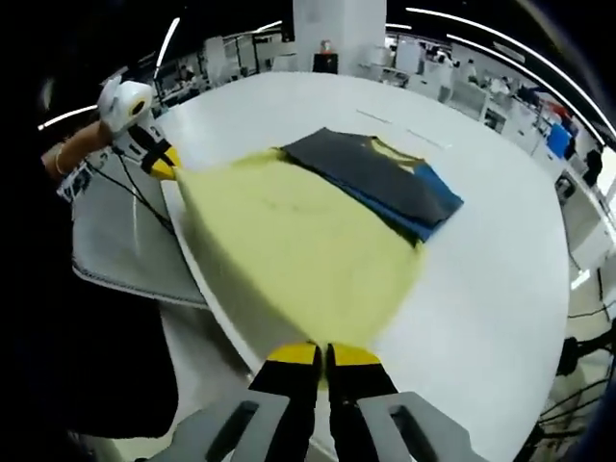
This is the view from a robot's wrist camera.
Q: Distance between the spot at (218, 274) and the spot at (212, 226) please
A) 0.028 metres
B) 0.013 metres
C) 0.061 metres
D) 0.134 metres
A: C
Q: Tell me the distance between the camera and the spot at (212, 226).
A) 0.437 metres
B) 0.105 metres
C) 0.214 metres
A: C
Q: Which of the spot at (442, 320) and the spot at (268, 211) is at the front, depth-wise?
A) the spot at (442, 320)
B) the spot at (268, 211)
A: A
